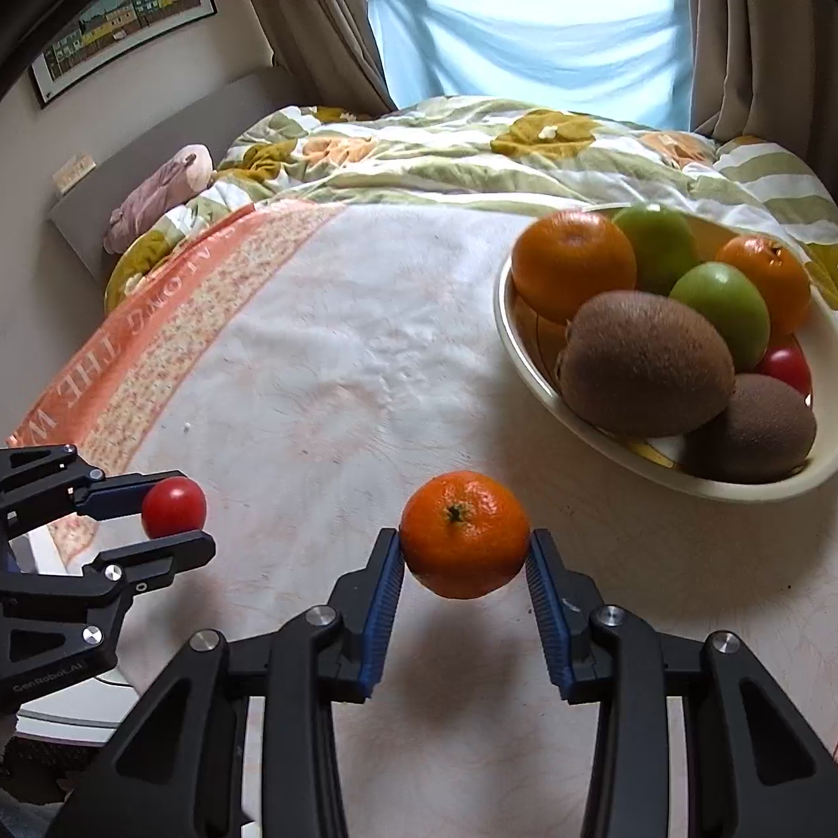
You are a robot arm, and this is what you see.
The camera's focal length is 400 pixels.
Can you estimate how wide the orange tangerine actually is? 3.6 cm.
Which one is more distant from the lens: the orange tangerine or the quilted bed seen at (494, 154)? The quilted bed.
